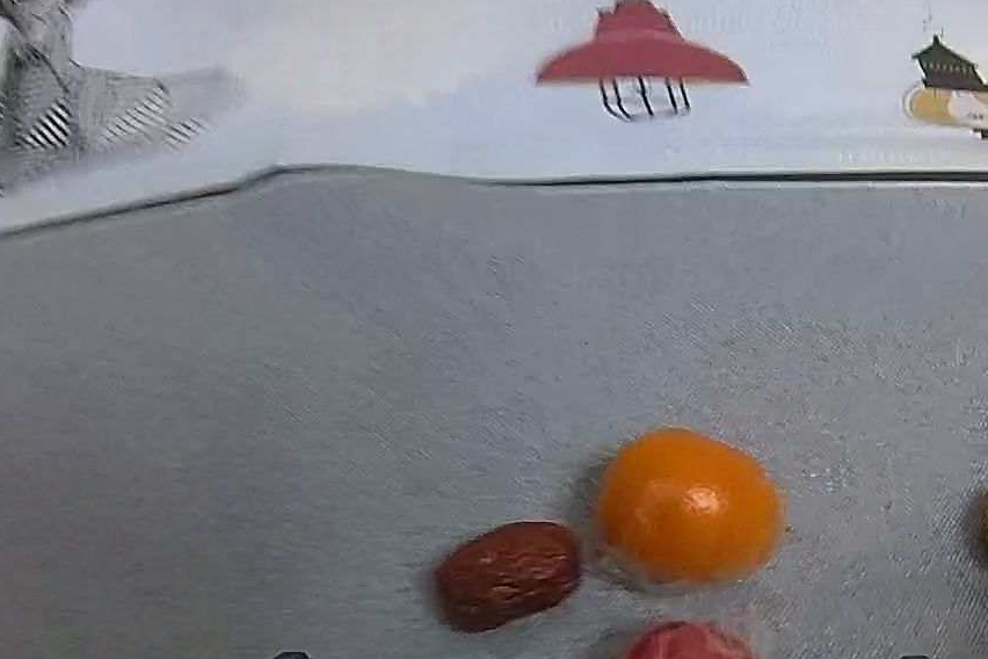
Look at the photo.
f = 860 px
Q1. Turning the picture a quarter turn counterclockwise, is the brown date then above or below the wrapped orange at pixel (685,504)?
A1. below

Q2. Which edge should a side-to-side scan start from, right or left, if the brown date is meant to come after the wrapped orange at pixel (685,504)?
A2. right

